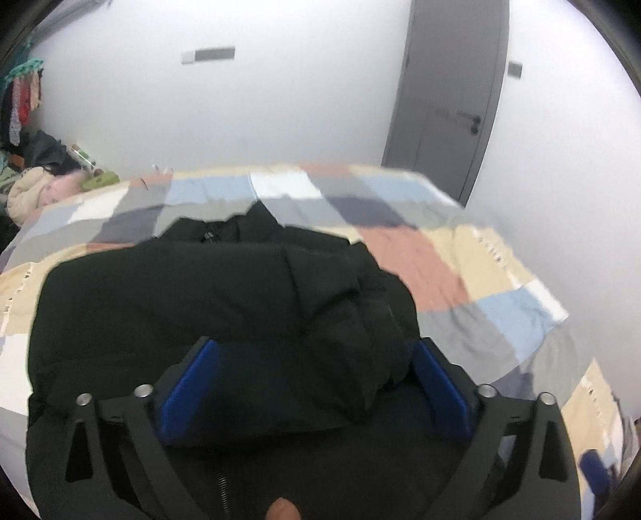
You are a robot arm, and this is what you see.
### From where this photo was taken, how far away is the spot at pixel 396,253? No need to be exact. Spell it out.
four hundred ninety-nine millimetres

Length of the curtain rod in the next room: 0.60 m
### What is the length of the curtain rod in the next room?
The curtain rod in the next room is 0.60 m long.

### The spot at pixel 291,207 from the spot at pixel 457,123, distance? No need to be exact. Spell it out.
one thousand two hundred eighty-six millimetres

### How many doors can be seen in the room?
One

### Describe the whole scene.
A bulky black garment lies bunched up on a bed with a multicoloured checked cover, with a gripper's dark, blue-padded jaws in front of it. Behind the bed are white walls and a closed grey door, and clothes are piled and hanging at the left. A fingertip shows at the bottom edge.

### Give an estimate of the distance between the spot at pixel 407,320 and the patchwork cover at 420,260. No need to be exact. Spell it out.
two hundred eighty-one millimetres

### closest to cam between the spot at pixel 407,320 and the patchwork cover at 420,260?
the spot at pixel 407,320

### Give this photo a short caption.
Black jacket on a patchwork bedspread

